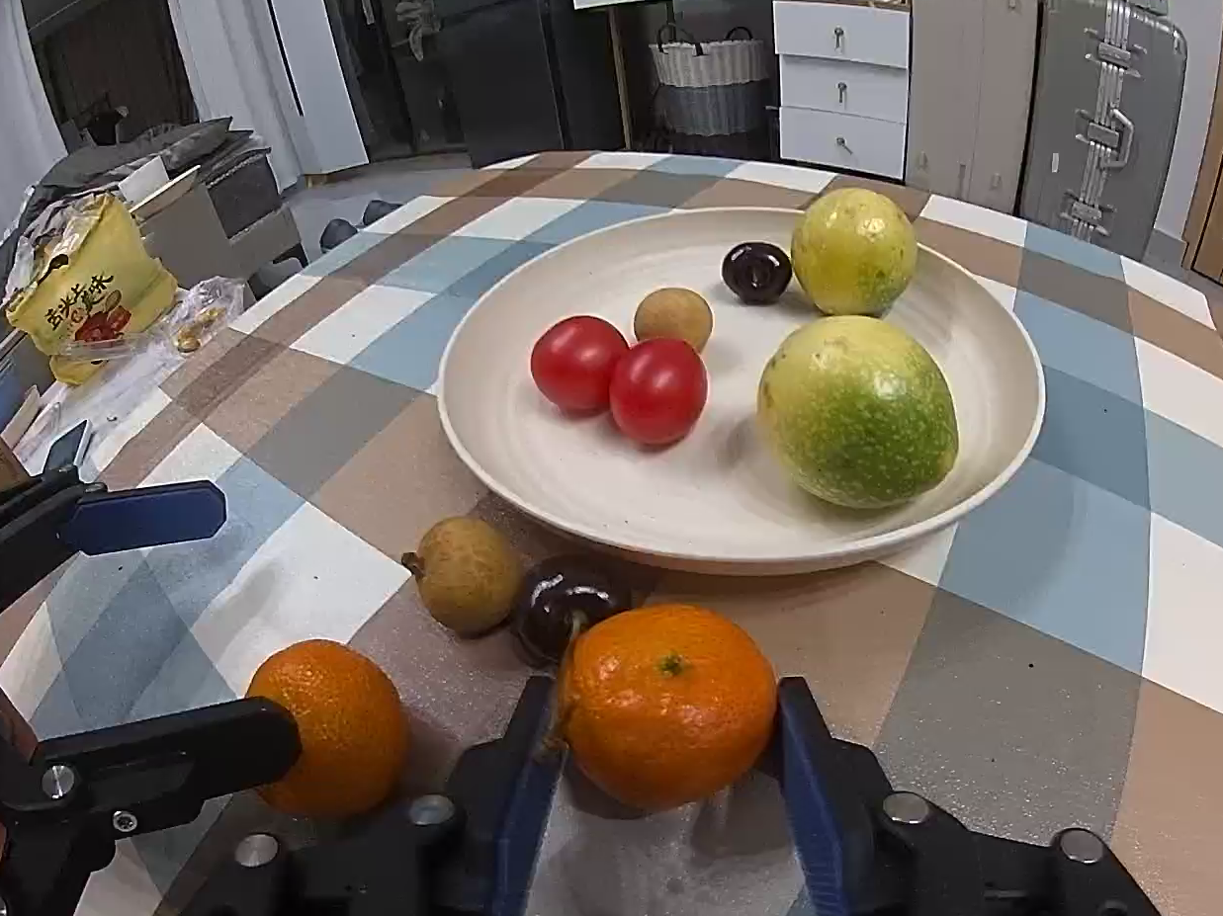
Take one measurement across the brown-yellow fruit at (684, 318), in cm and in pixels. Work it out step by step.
True size: about 2.9 cm
Edges: (637, 310), (712, 324)
Apparent size = sqrt((712 - 637)^2 + (324 - 310)^2) = 76 px
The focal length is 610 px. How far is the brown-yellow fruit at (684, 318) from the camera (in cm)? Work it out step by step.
Depth = focal length * true size / apparent size = 610 * 2.9 / 76 = 23.3 cm
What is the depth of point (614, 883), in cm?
12.6
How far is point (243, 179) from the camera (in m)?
1.270
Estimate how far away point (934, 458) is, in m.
0.151
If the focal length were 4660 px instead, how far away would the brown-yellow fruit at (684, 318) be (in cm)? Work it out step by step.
Depth = focal length * true size / apparent size = 4660 * 2.9 / 76 = 177.8 cm
